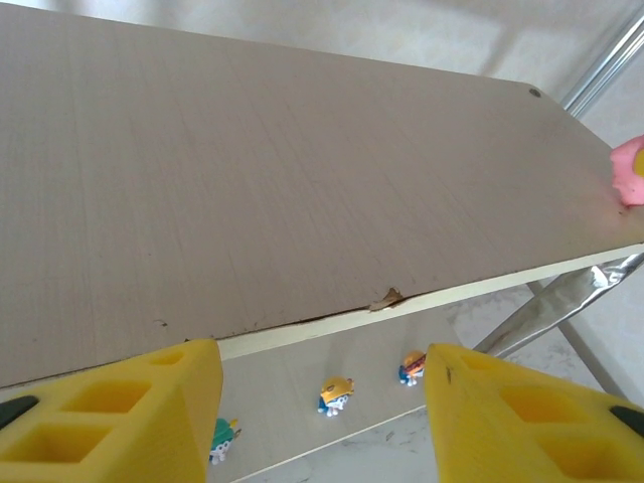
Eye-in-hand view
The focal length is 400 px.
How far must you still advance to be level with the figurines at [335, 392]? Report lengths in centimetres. 18.6 centimetres
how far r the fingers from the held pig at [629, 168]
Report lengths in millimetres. 268 millimetres
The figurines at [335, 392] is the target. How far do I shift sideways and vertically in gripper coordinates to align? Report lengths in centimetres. 1.0 centimetres right / 23.9 centimetres down
